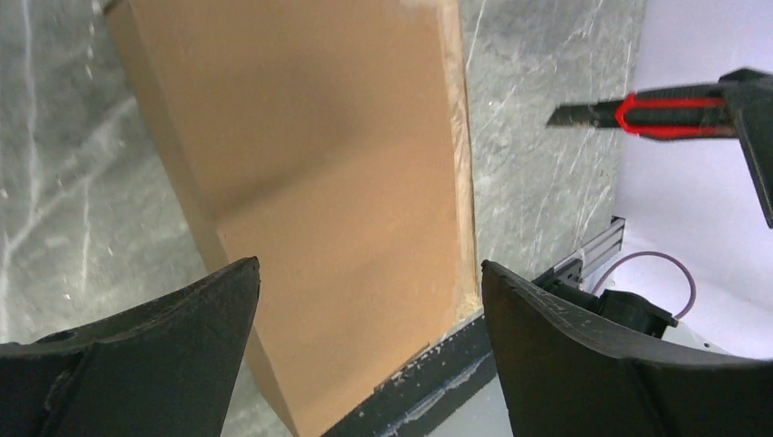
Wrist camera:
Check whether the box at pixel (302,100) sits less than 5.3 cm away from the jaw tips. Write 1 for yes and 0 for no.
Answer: 0
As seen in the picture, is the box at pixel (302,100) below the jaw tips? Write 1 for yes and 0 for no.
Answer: 0
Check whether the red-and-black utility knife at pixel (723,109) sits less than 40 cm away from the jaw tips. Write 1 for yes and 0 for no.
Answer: 1
